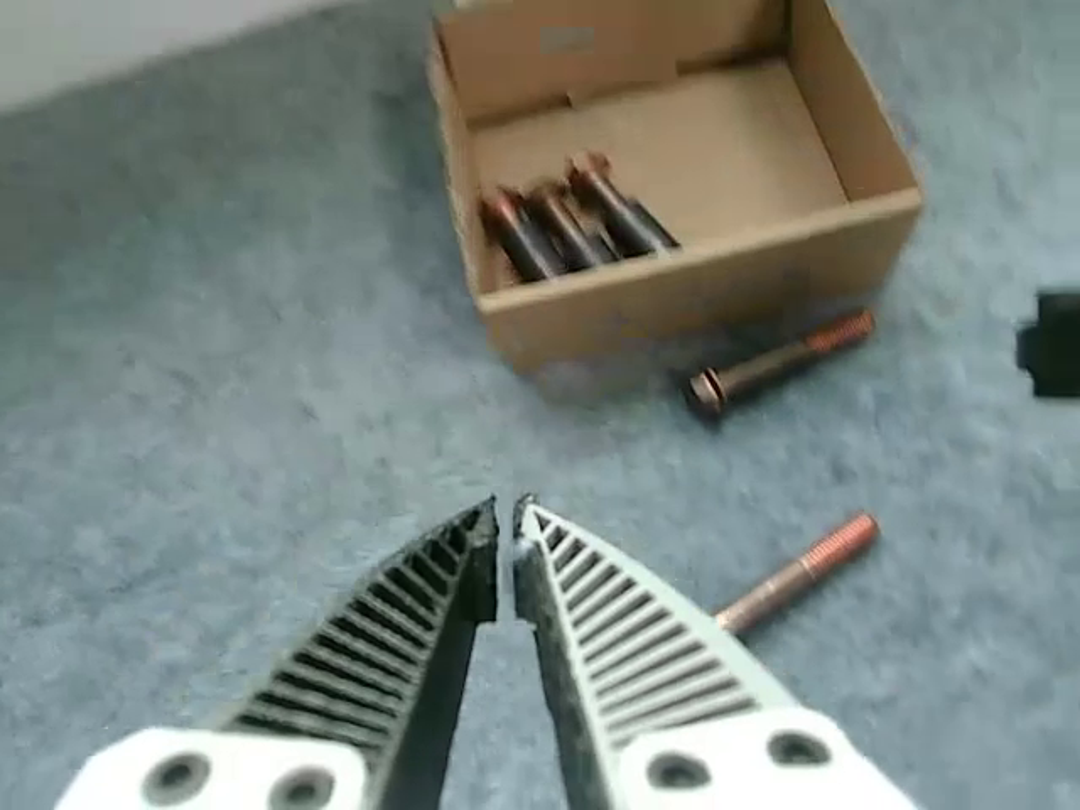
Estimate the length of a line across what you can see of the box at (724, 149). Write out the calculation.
Physical size ≈ 15.8 cm
Edges: (449, 197), (886, 121)
Size in pixels = sqrt((886 - 449)^2 + (197 - 121)^2) = 444 px
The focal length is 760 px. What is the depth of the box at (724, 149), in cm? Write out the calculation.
Distance = focal length * physical size / size in pixels = 760 * 15.8 / 444 = 27.0 cm
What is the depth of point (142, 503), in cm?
30.7
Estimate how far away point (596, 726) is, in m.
0.081
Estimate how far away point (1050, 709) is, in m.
0.229
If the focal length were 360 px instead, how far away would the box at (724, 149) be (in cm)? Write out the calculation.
Distance = focal length * physical size / size in pixels = 360 * 15.8 / 444 = 12.8 cm
